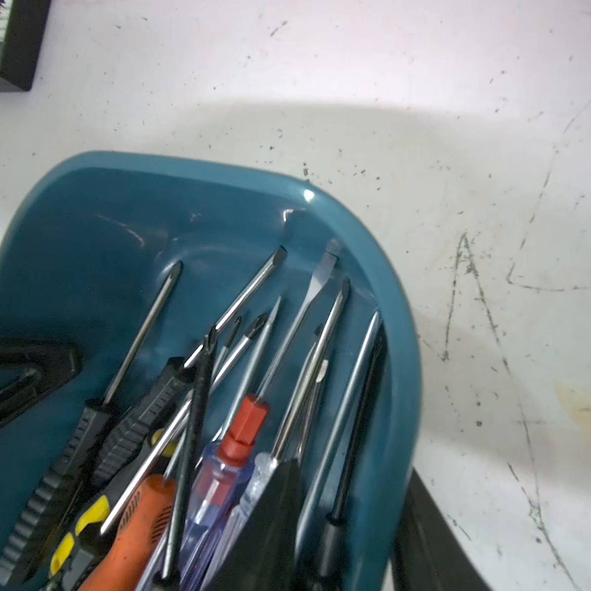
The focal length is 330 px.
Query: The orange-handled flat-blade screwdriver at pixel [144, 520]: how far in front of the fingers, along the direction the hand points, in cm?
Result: 1.9 centimeters
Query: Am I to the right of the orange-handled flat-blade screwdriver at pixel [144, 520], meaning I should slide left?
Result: yes
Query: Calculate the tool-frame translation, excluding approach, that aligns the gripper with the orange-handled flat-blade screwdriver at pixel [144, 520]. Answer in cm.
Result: 8.1 centimeters left and 5.2 centimeters down
